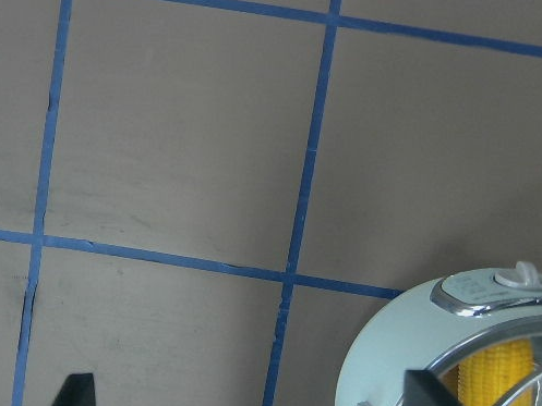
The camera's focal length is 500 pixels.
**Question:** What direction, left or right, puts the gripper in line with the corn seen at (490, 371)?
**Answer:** right

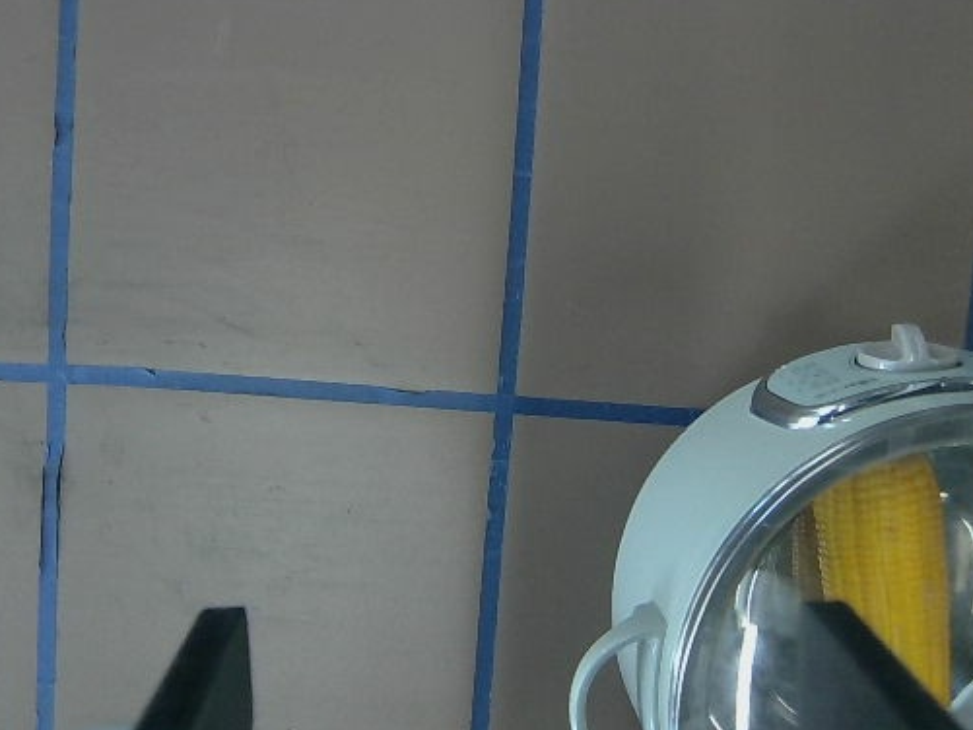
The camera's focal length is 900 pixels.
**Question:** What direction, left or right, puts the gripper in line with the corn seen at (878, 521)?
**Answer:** right

